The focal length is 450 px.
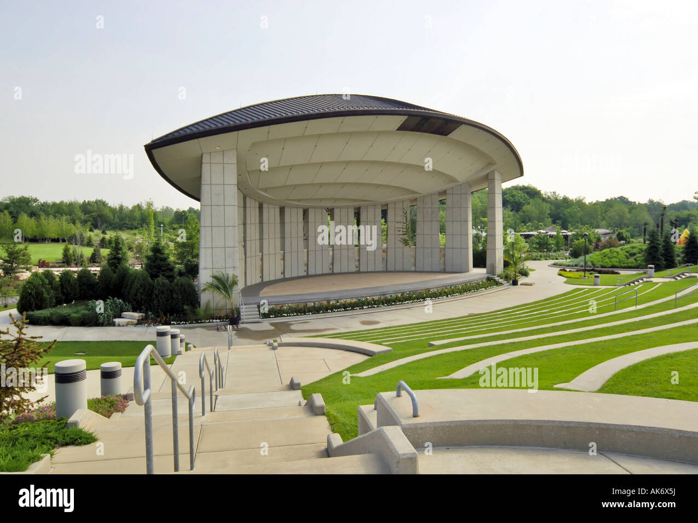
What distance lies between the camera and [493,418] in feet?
17.8

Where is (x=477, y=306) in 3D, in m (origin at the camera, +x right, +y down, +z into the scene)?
(8.51, 2.94, 29.60)

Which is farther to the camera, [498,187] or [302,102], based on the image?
[498,187]

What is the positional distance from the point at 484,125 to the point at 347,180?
430 inches

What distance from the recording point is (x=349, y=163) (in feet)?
108

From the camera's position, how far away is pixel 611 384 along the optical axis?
7876 millimetres

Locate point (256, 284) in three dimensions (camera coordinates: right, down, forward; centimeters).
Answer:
(-760, 190, 3672)

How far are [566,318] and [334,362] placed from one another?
11958mm

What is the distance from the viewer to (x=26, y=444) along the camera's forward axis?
18.9 ft

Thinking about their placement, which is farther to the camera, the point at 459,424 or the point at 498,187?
the point at 498,187

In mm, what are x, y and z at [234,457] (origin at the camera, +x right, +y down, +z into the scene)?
(-1472, 2513, 5725)

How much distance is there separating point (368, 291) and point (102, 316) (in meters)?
16.6

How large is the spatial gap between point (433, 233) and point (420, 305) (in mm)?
16114

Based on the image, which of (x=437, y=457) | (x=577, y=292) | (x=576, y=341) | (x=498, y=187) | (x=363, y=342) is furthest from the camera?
(x=498, y=187)

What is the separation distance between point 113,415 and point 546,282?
40923mm

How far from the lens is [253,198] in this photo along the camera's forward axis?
119ft

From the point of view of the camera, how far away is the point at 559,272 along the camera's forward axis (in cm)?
4982

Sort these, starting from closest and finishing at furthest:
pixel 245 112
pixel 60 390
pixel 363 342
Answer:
1. pixel 60 390
2. pixel 363 342
3. pixel 245 112

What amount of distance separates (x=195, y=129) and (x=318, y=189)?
14.5m

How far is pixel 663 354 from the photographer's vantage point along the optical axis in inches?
377

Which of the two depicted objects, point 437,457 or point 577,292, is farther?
point 577,292

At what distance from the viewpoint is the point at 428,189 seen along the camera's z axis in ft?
138

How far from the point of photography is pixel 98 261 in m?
65.3
